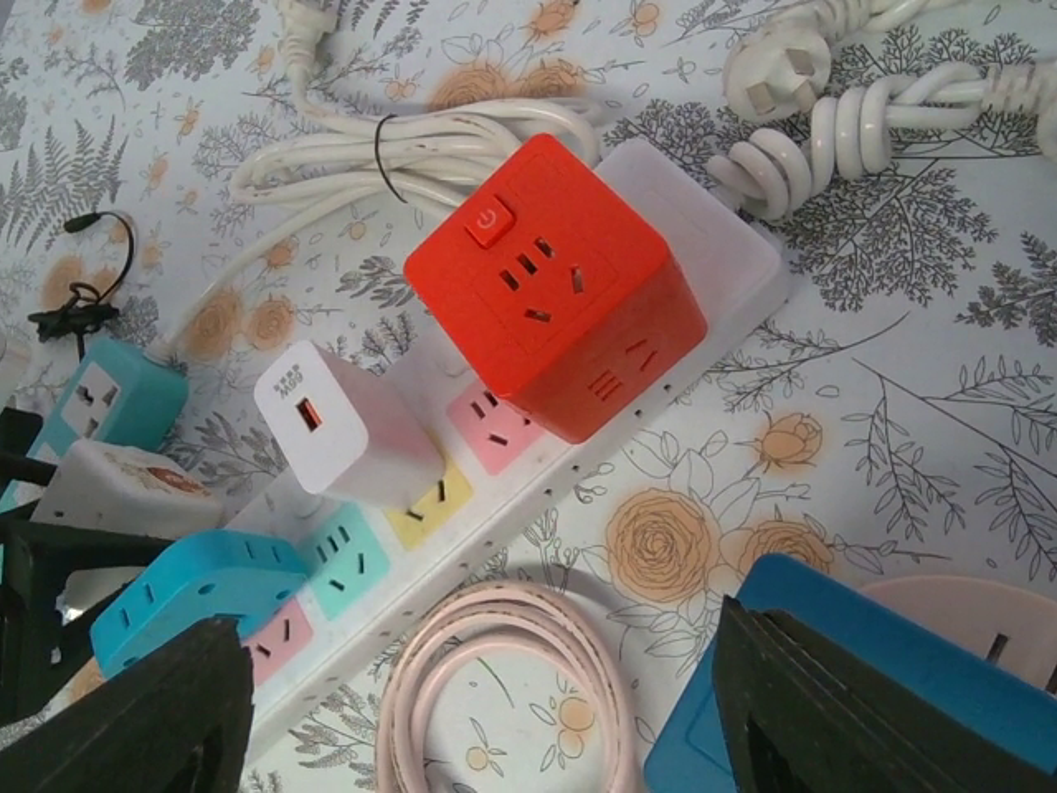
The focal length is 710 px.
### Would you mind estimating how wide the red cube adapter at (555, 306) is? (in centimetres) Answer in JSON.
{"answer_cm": 8.1}

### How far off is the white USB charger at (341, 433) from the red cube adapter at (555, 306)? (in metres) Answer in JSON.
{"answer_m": 0.078}

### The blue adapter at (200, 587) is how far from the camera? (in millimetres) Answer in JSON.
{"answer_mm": 228}

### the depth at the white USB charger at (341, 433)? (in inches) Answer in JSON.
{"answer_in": 8.6}

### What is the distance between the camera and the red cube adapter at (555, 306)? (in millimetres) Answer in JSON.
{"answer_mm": 186}

